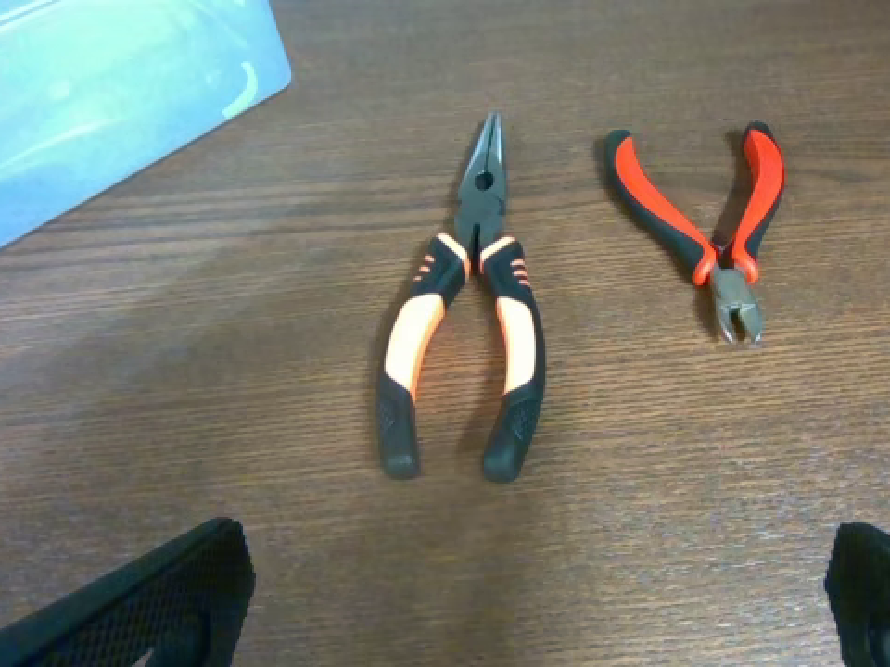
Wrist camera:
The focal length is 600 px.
[request] What's the left/right, up/down, in/out move that gets the jaws onto the pliers at (488, 251)? Reply in plain English.
[reply] 0.019 meters left, 0.006 meters up and 0.143 meters forward in the hand's frame.
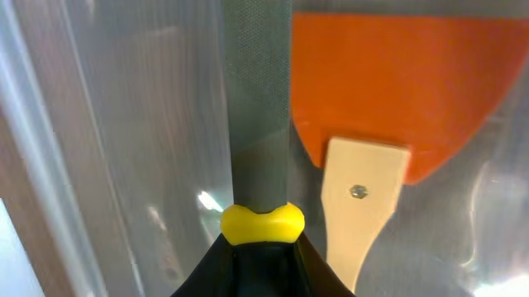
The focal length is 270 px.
[request] What's the left/right, up/down, in/out move that gets the jaws onto the grey blade? Reply in plain English.
[reply] 0.002 meters right, 0.054 meters up and 0.000 meters forward in the hand's frame.
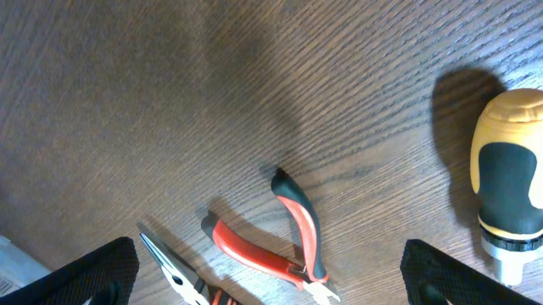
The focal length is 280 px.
[request] What's the left/right, up/down, in/out move that gets the jaws onto the pliers at (187, 283)? Reply in plain English.
[reply] 0.062 meters left, 0.105 meters down and 0.074 meters forward in the hand's frame.
